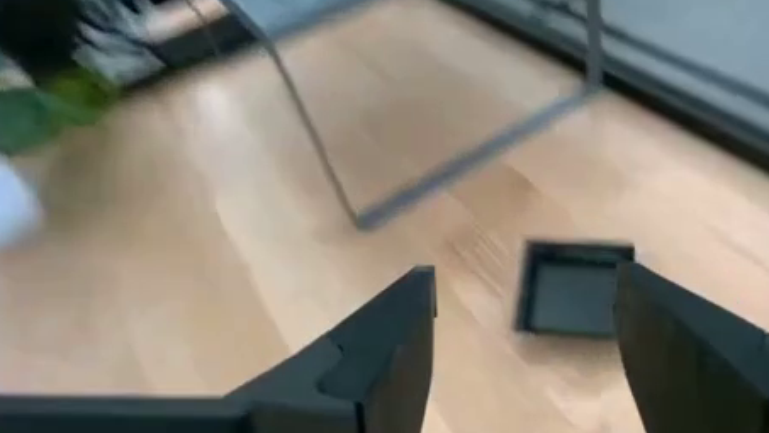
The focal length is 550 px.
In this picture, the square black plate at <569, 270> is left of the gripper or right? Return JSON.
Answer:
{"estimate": "right"}
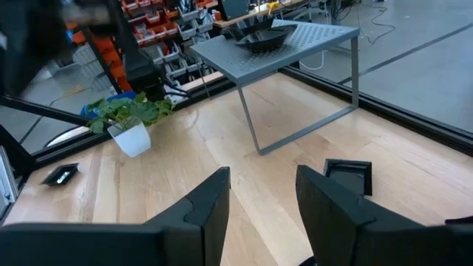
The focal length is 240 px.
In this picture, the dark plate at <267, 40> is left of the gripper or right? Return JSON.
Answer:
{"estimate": "right"}
